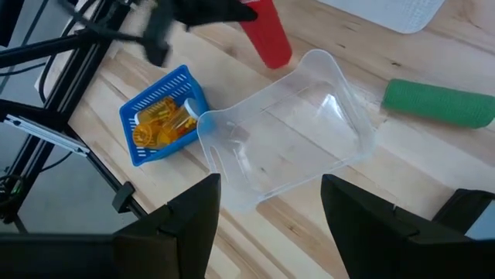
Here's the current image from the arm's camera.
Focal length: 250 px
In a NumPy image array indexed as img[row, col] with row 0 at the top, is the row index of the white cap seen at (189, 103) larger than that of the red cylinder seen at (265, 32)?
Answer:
yes
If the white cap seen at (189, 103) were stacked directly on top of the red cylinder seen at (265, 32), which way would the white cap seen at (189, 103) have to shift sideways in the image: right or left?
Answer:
right
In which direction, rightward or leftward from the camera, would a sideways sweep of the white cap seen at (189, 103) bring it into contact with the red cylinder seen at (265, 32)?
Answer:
rightward
